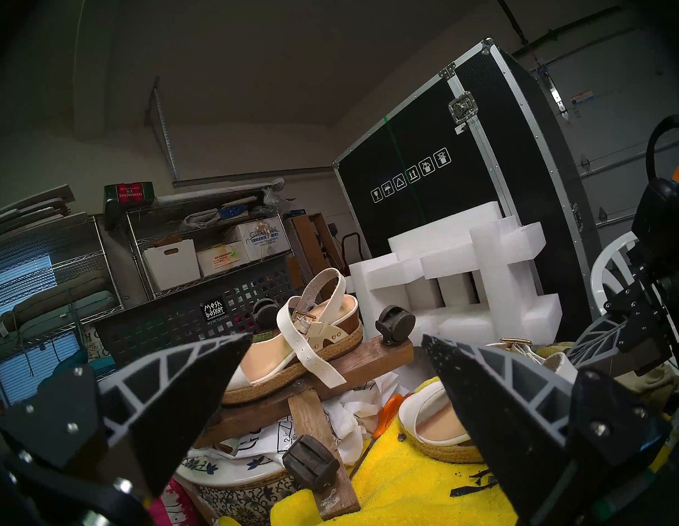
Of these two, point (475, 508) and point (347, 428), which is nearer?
point (475, 508)

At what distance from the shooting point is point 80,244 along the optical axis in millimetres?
1613

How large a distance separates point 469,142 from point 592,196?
2.217 meters

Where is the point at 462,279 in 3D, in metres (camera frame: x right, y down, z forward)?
(0.524, 0.069, 1.127)

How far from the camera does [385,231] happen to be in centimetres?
151.2

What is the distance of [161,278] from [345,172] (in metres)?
1.395

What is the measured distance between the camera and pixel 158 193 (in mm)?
2126

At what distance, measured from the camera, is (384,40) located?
2678 mm

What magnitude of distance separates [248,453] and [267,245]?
6.801 feet

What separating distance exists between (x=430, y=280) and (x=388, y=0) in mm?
2741

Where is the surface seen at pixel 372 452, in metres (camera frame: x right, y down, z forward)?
(0.040, 0.228, 0.303)

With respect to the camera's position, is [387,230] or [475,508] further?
[387,230]

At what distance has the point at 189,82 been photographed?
2139 mm

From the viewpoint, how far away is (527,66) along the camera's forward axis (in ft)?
7.369

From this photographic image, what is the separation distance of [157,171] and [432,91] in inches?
89.35

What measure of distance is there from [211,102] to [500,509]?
3.271 m

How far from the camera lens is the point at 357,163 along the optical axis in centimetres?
152.3

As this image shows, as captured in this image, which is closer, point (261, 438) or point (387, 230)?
point (261, 438)

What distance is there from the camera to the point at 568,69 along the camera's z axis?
199.1cm

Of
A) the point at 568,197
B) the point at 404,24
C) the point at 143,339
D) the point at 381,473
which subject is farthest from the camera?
the point at 404,24

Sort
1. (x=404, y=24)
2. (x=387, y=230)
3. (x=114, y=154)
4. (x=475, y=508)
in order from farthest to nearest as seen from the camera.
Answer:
(x=404, y=24)
(x=114, y=154)
(x=387, y=230)
(x=475, y=508)

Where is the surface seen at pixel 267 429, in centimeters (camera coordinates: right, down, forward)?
(-9.5, 22.1, 33.6)

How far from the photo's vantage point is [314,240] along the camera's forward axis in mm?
3024
